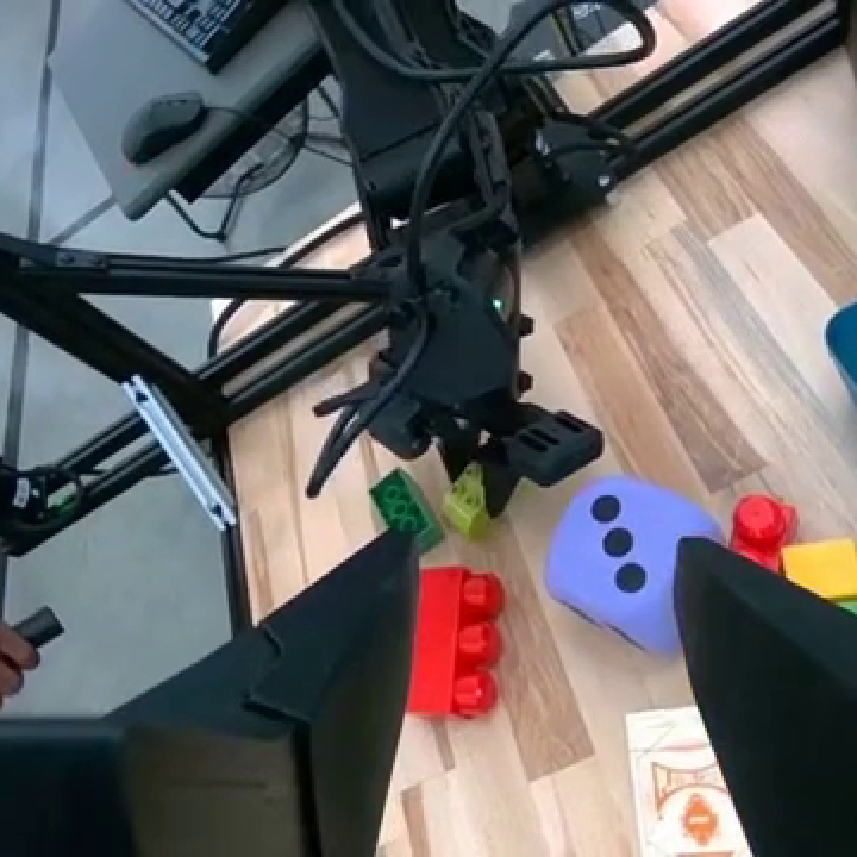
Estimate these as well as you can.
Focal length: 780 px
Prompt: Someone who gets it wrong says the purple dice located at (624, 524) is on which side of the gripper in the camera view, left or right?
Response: left

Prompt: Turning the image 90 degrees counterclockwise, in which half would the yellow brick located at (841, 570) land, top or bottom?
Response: top

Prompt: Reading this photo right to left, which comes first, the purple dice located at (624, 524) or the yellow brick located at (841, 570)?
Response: the yellow brick

